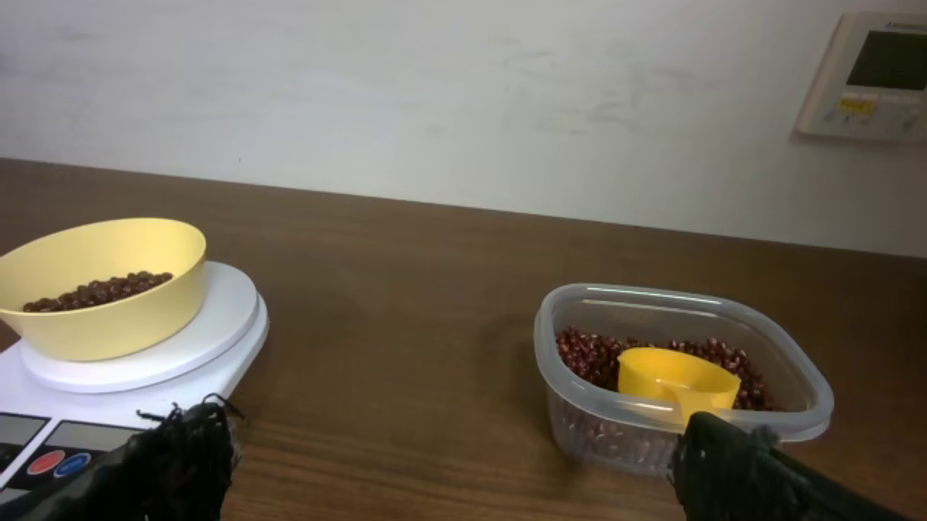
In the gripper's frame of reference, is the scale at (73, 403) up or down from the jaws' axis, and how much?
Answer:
down: 11.8 centimeters
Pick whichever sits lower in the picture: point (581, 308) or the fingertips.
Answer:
the fingertips
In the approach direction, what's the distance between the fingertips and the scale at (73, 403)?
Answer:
13.9 centimeters
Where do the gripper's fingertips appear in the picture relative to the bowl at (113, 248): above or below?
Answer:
below
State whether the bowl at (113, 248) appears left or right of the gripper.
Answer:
left
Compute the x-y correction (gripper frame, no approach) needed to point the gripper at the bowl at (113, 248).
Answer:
left: 25.6 centimeters, down: 6.3 centimeters
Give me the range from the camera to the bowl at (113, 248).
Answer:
34.2 centimeters
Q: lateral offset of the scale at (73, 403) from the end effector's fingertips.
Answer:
left: 22.7 centimeters
